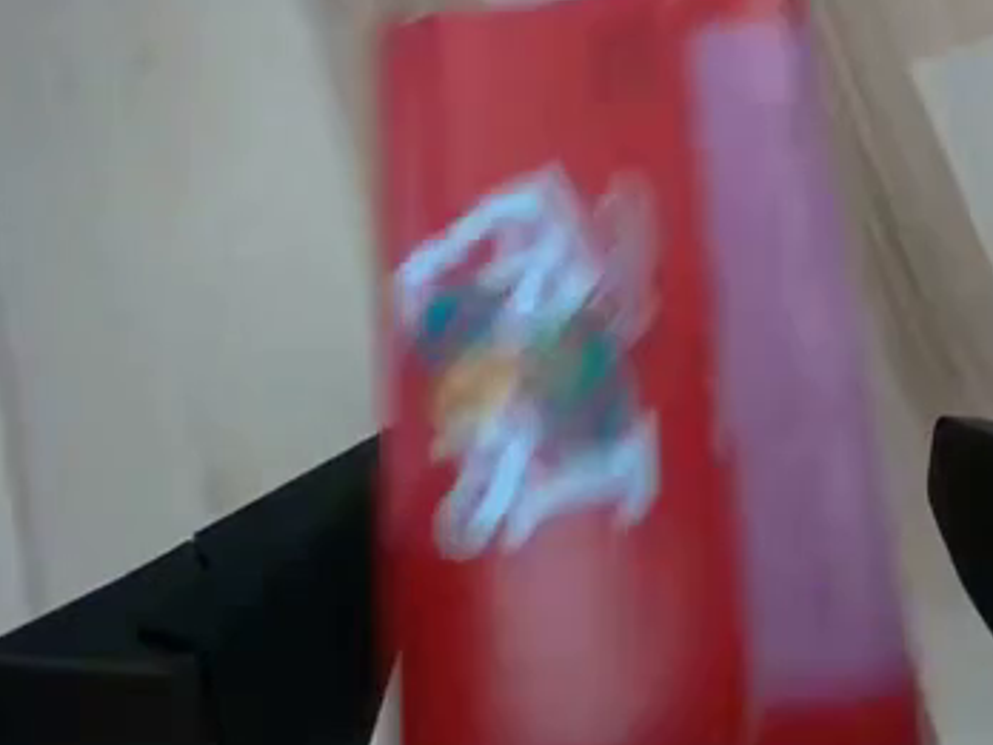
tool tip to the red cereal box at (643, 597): 34 millimeters
